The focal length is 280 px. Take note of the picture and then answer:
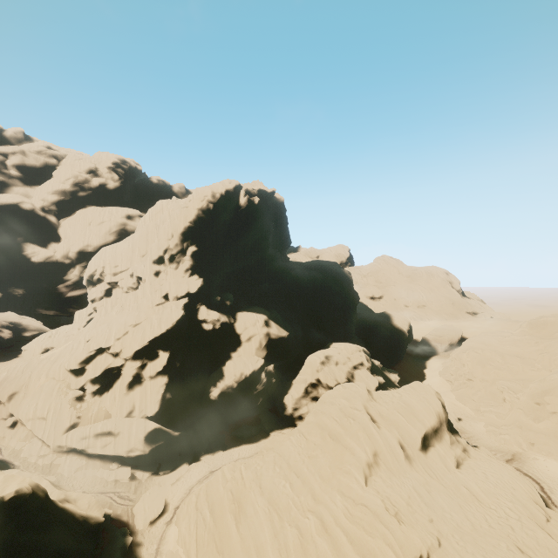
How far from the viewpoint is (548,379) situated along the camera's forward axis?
122 ft

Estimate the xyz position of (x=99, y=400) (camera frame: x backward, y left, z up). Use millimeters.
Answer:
(-39969, 25667, -17424)

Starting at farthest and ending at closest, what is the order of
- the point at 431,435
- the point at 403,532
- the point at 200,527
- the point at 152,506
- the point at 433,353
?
the point at 433,353 → the point at 152,506 → the point at 431,435 → the point at 200,527 → the point at 403,532

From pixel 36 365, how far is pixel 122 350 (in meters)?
17.6

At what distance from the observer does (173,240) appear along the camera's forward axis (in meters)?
48.9

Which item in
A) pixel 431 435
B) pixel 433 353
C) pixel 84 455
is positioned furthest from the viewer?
pixel 433 353

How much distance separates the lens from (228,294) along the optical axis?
51719 millimetres

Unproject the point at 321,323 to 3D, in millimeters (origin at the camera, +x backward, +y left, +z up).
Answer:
(-61500, -9321, -9705)

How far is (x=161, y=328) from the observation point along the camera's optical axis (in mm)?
40875

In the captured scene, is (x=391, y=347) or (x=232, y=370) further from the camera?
(x=391, y=347)

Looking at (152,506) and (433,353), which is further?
(433,353)

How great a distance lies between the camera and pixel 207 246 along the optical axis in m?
50.1

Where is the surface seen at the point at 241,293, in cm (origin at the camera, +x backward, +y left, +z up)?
(-5609, 763, -289)

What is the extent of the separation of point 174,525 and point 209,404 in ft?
46.9

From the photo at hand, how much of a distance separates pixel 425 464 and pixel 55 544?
29.2 m

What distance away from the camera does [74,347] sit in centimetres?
4762

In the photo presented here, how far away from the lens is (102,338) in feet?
142

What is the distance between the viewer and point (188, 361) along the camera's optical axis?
42250 millimetres

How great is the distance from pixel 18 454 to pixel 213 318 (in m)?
29.1

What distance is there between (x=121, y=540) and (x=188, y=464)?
11.8 m

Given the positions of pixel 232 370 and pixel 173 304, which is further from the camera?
pixel 173 304

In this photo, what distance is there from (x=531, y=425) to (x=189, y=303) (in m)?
52.3

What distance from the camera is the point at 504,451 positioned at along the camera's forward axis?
36656 mm
